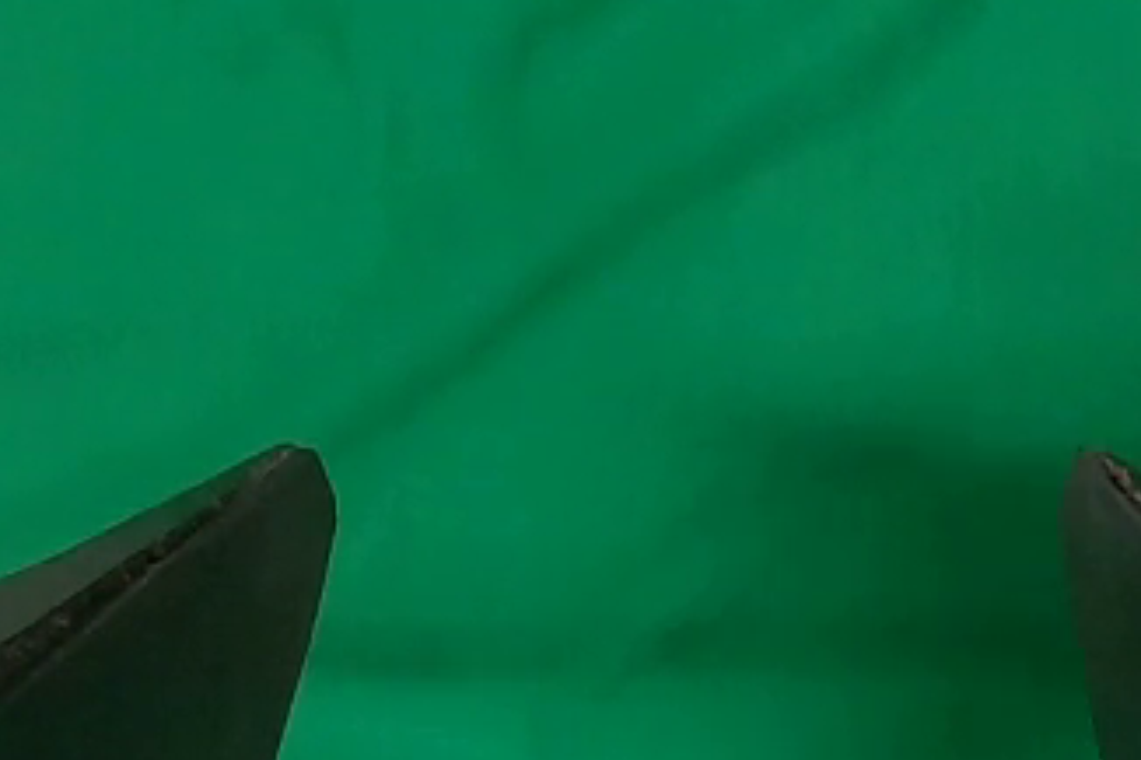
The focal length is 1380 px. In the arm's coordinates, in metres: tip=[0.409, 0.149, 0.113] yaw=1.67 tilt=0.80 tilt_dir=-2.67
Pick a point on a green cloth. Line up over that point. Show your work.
Green cloth: pixel (677, 274)
Where the gripper would land: (912, 347)
Error right in the picture ≈ -0.044 m
Error up in the picture ≈ 0.010 m
Picture right, in the arm's axes = (cos(yaw), sin(yaw)) = (cos(1.67), sin(1.67)) = (-0.099, 0.995)
Picture up, in the arm's axes = (-sin(yaw), cos(yaw)) = (-0.995, -0.099)
Move = error right * picture right + error up * picture up = -0.044 * (-0.099, 0.995) + 0.010 * (-0.995, -0.099) = (-0.006, -0.045) m
New position = tip + move = (0.409, 0.149) + (-0.006, -0.045) = (0.403, 0.104) m
Distance to move = sqrt((-0.006)^2 + (-0.045)^2) = 0.045 m
Lined up already (within 0.02 m)? 0.045 >= 0.02, so no
